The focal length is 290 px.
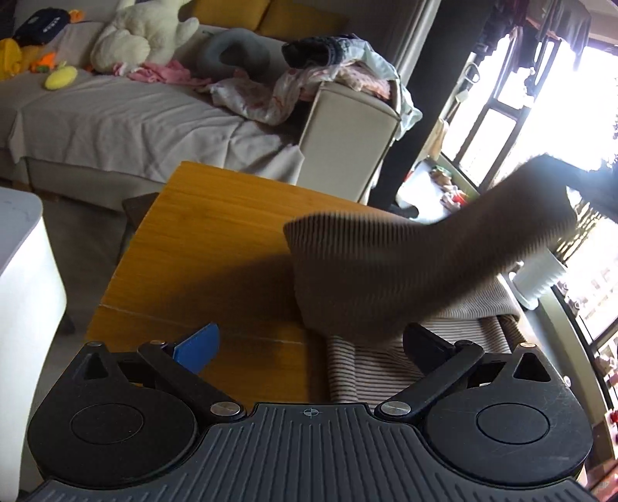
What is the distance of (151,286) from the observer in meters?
0.218

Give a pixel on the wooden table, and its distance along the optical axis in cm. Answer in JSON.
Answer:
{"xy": [201, 246], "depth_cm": 27.4}

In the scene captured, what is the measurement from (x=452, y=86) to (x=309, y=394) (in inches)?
55.70

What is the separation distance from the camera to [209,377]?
0.183 m

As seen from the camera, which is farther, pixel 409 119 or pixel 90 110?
pixel 409 119

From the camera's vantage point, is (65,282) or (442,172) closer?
(65,282)

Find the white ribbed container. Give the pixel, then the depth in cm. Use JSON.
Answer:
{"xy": [539, 279], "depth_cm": 141.5}

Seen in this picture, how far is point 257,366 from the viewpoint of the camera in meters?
0.203

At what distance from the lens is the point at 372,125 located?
2.359 ft

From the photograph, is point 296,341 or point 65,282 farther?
point 65,282

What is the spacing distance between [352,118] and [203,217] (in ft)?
1.859

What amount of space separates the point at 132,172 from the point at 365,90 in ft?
2.439

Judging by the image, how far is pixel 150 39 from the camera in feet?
2.781

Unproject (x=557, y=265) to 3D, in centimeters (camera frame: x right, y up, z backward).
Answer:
(152.9, -6.1, -128.6)

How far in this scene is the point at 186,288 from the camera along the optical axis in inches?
9.12

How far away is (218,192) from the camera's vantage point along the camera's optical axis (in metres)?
0.352

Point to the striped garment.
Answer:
(386,277)

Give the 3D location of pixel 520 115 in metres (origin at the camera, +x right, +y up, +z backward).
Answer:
(2.111, 1.403, -2.057)

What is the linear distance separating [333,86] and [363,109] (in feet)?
0.331

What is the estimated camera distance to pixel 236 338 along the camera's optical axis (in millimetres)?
215
